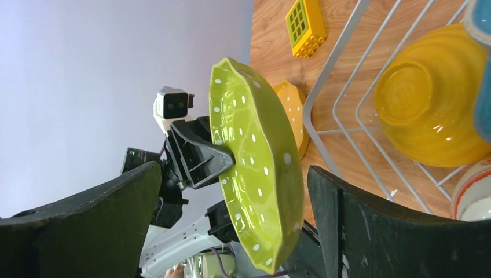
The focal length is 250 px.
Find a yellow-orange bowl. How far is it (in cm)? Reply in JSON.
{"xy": [428, 110], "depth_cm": 19.1}
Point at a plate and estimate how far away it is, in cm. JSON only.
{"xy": [255, 156], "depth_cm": 24.2}
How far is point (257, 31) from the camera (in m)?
0.73
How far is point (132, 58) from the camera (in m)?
0.72
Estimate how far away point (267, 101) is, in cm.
17.5
